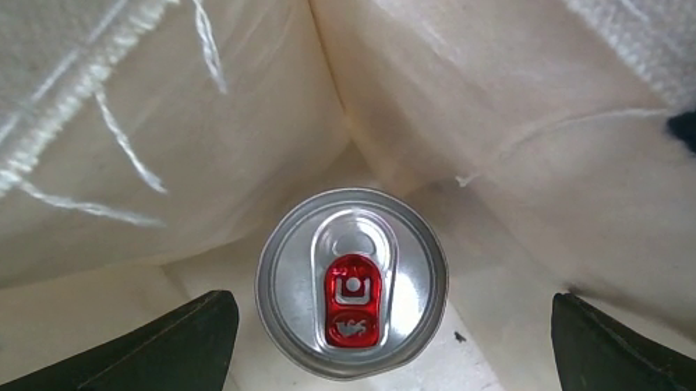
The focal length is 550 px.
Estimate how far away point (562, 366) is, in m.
0.137
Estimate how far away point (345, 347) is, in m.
0.147
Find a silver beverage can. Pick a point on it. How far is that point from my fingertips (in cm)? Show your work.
Where the fingertips would meet: pixel (391, 304), depth ≈ 14.8 cm
Silver beverage can: pixel (352, 268), depth ≈ 14.6 cm
Forward = object depth - fingertip depth = 14.6 - 14.8 = -0.2 cm
Right of the fingertips ≈ -1.0 cm
Down from the fingertips ≈ -1.0 cm
Distance = √(forward² + right² + down²) = √((-0.2)² + (-1.0)² + (-1.0)²) = 1.4 cm
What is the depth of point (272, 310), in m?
0.144
